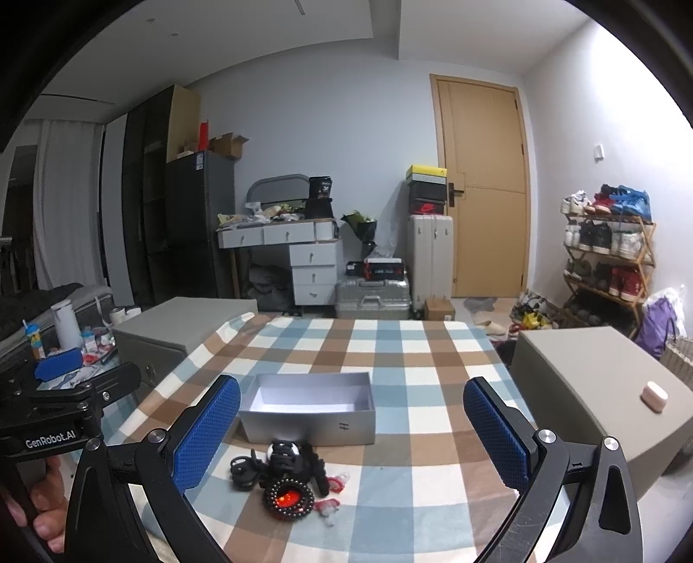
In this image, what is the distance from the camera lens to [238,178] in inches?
85.84

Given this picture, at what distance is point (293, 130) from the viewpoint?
200.8 centimetres

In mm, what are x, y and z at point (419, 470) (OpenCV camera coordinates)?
(82, 212, 277)

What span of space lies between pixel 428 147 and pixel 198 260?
85.41 inches

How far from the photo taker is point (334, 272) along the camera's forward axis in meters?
1.905

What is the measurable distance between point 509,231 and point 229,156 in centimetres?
264.6

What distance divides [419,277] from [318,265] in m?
0.716

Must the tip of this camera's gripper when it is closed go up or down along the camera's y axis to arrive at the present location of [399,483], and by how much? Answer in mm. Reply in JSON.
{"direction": "down", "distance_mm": 182}

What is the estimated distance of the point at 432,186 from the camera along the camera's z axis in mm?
1714

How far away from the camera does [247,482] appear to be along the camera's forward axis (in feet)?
0.781

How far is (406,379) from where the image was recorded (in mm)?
481

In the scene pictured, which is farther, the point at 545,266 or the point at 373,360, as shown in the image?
the point at 545,266

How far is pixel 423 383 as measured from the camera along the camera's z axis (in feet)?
1.521

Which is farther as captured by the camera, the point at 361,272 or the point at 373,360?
the point at 361,272

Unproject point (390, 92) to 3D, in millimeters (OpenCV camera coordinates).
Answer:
(332, -1839, 1827)

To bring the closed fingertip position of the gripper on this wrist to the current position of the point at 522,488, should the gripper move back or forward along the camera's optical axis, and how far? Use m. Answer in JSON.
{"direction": "back", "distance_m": 0.076}

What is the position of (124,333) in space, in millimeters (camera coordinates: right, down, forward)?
(-696, 101, 586)

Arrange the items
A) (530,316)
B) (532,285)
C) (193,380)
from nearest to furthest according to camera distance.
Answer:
(193,380), (530,316), (532,285)

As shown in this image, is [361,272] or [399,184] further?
[399,184]

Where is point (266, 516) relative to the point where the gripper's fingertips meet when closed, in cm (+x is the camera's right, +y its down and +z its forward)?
(-9.7, 20.3, 8.4)

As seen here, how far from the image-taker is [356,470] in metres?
0.285

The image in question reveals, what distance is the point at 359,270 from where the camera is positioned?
1769mm

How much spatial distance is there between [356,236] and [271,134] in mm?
1274

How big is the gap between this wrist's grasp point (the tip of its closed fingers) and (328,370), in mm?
410

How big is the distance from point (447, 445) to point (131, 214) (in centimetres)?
311.7

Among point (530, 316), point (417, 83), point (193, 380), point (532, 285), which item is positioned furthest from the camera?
point (532, 285)

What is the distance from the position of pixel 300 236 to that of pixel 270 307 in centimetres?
64.2
